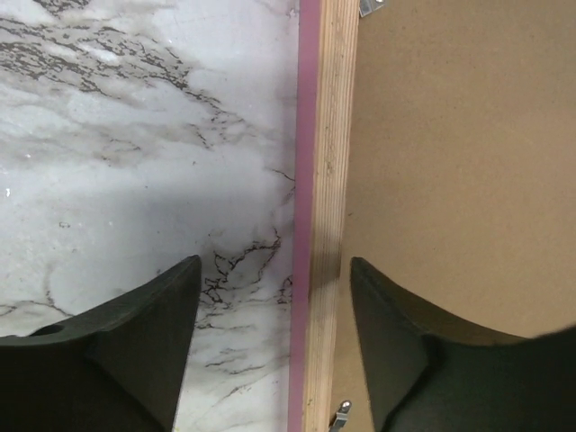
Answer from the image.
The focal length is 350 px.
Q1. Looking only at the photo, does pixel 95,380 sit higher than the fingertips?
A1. No

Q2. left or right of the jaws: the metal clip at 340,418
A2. Right

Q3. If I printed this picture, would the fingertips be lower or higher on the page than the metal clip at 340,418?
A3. Higher

